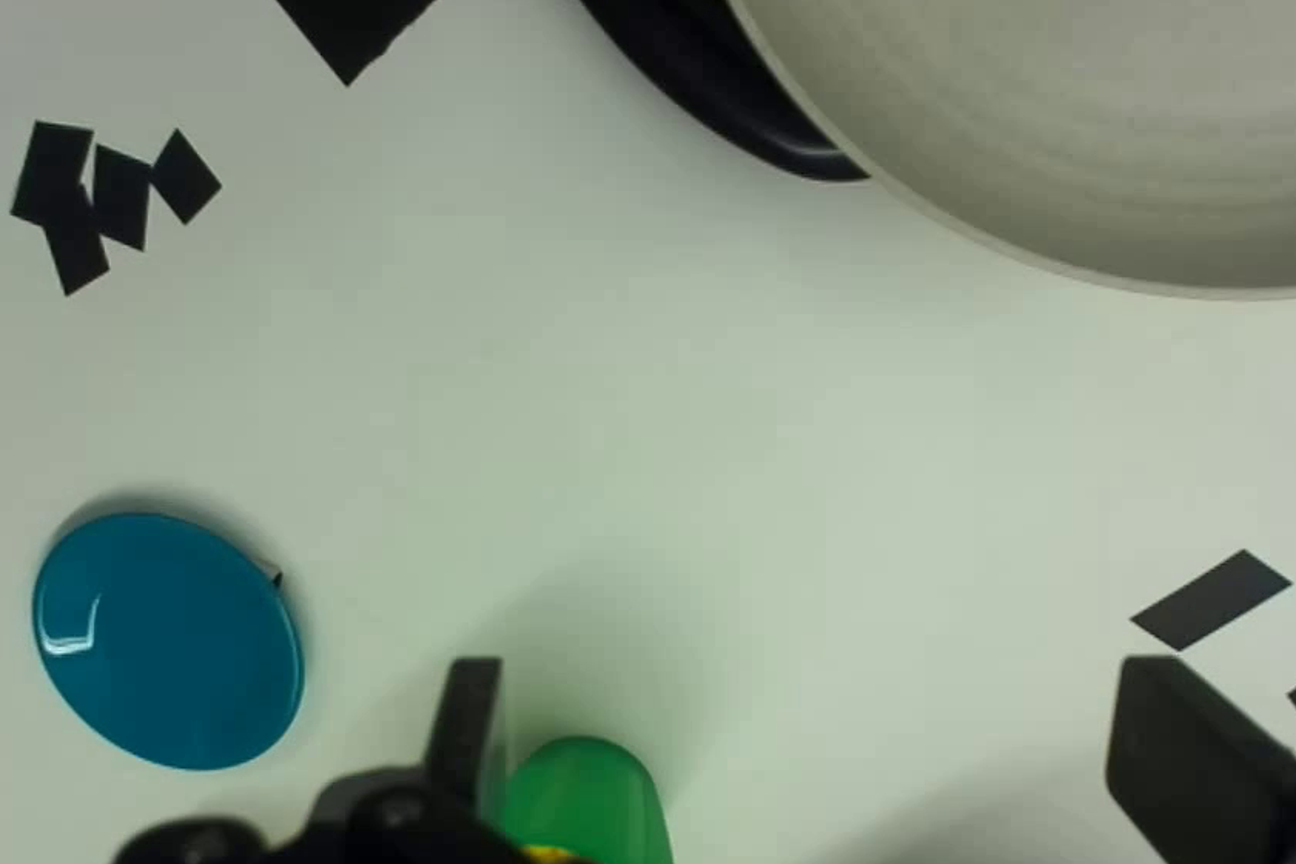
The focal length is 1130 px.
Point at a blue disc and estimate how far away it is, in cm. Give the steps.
Position in the image: (165, 635)
Edges: (38, 576), (297, 706)
Size in pixels = √((297 − 38)² + (706 − 576)²) = 290 px
True size ≈ 9.7 cm
Distance = focal length × true size / size in pixels = 1130 × 9.7 / 290 = 37.8 cm
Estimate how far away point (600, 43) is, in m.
0.30
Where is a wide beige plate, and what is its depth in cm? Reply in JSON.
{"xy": [1199, 142], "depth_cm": 26.2}
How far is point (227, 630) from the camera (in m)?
0.38
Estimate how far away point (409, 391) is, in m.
0.34
